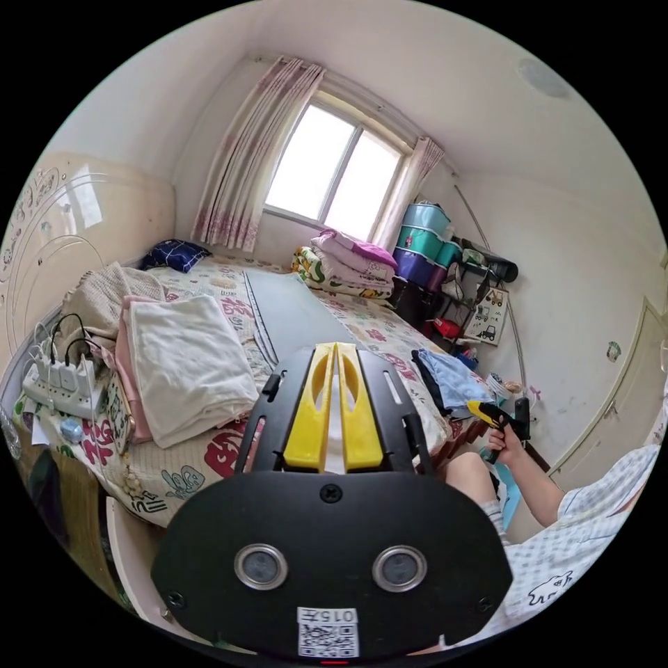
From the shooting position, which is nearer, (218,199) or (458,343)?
(218,199)

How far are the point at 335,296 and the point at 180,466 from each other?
1.721 meters

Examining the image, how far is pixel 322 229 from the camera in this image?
7.154 ft

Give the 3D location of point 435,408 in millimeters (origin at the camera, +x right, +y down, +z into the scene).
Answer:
(460, 314, 801)

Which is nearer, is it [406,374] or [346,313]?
[406,374]

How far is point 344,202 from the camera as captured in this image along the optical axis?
2.267 metres

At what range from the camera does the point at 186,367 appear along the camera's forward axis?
0.348m

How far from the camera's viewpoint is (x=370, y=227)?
2.612m

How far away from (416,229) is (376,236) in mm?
639

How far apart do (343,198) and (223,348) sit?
2.671 m

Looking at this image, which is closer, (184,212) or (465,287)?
(184,212)

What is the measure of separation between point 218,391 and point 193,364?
9.6 cm

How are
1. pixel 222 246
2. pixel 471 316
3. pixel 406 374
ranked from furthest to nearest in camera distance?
pixel 471 316, pixel 222 246, pixel 406 374

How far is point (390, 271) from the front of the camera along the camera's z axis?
6.274 ft

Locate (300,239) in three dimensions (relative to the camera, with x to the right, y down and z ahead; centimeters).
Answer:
(-40.7, -119.0, 211.2)

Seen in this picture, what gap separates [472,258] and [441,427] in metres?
2.283

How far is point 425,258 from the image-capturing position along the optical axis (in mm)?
2173

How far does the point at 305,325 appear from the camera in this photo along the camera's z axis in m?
1.017

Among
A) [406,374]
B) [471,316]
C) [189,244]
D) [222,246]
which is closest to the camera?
[406,374]

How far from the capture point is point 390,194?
2.339 meters

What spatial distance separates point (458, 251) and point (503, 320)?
1.098 meters

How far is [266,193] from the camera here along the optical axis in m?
1.633

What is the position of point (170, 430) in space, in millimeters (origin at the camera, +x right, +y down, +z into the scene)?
(-321, 175, 274)
